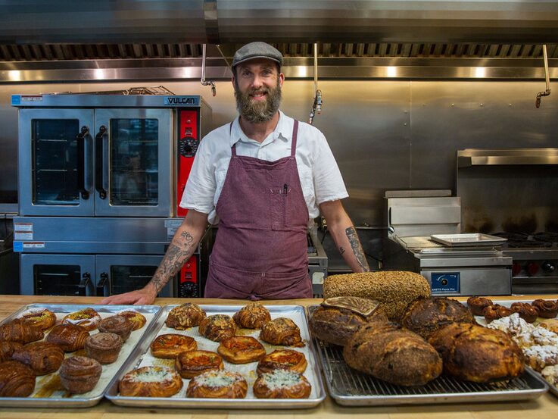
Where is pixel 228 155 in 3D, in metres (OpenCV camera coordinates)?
(-0.28, -0.30, 2.50)

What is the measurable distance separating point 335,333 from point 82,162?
294 centimetres

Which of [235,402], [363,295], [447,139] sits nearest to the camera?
[235,402]

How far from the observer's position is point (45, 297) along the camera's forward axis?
7.03ft

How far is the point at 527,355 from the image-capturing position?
134 centimetres

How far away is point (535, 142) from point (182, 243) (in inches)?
154

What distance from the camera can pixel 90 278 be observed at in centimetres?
365

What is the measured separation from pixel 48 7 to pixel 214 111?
9.31 feet

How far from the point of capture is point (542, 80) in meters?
4.62

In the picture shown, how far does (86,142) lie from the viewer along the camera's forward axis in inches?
142

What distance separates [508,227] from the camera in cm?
454

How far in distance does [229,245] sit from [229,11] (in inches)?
45.6

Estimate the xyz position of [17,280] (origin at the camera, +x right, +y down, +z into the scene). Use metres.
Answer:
(-2.32, 0.63, 3.97)

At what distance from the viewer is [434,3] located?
1828 mm

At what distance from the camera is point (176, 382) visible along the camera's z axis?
1.19 metres

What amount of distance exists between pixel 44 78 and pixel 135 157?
1.63 meters

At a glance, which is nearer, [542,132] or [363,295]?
[363,295]

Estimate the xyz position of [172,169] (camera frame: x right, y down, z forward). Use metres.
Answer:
(-0.86, -0.32, 3.65)

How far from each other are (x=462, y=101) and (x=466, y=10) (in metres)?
3.02

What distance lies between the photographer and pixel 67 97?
3606 millimetres

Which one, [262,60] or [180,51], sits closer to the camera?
[262,60]

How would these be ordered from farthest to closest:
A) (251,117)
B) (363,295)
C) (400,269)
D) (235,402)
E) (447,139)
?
(447,139)
(400,269)
(251,117)
(363,295)
(235,402)

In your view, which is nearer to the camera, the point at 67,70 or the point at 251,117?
the point at 251,117
